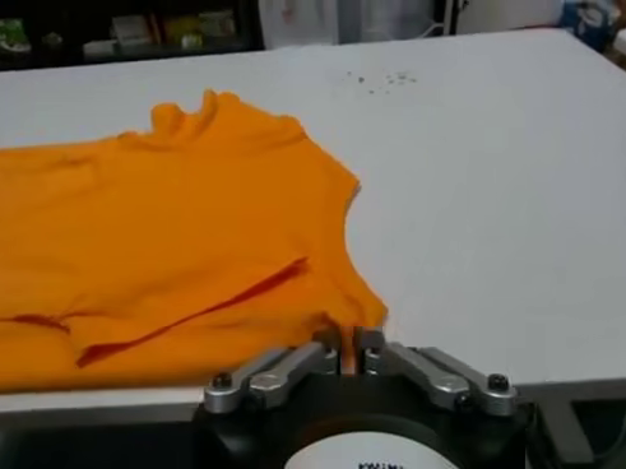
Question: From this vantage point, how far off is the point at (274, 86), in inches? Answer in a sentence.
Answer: The depth of the point at (274, 86) is 23in.

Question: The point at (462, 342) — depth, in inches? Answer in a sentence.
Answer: Relative to the camera, the point at (462, 342) sits at a depth of 10in.

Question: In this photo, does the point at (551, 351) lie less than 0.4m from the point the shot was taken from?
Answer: yes

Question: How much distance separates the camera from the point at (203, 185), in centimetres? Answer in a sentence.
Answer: The distance from the camera to the point at (203, 185) is 41cm.

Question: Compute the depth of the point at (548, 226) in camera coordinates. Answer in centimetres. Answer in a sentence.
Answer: In this image, the depth of the point at (548, 226) is roughly 33cm.

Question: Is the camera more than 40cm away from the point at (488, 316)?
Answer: no

